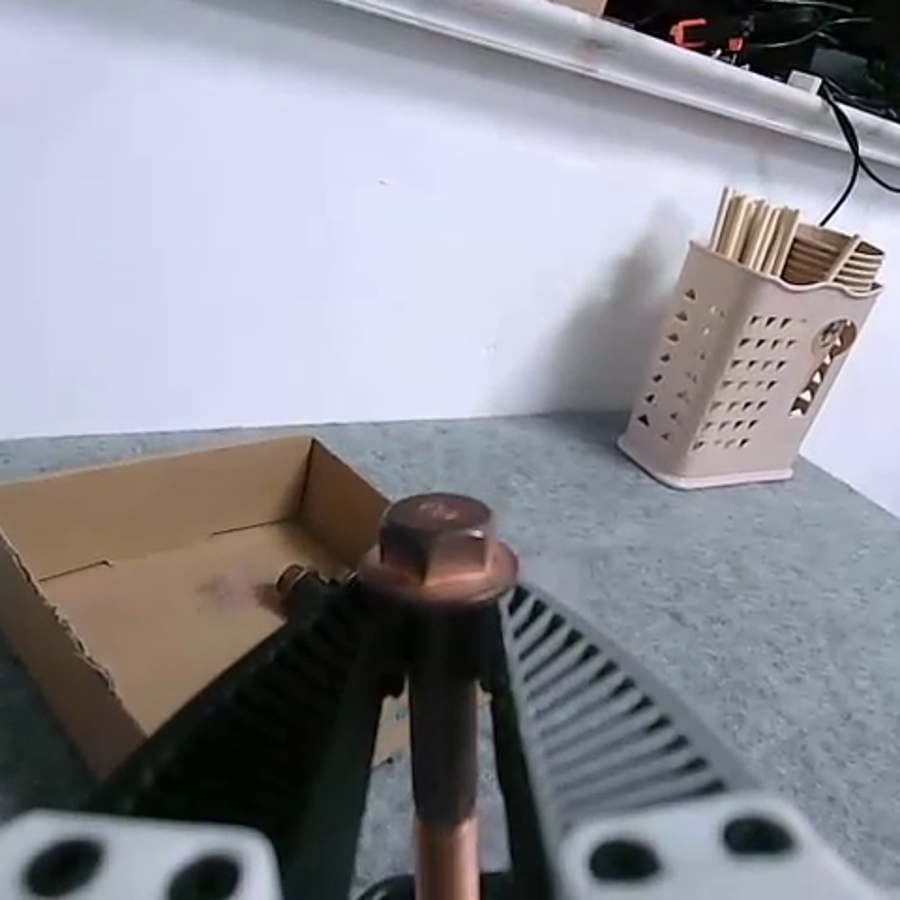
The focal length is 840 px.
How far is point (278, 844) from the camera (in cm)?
7.9
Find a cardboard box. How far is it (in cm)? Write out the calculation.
Position in the image: (128, 572)
Edge pixels: (17, 654), (266, 441)
Apparent size = √((266 − 17)² + (654 − 441)²) = 328 px
Real size ≈ 13.8 cm
Depth = focal length × real size ÷ apparent size = 840 × 13.8 ÷ 328 = 35.3 cm
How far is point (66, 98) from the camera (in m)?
0.378
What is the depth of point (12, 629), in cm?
31.1
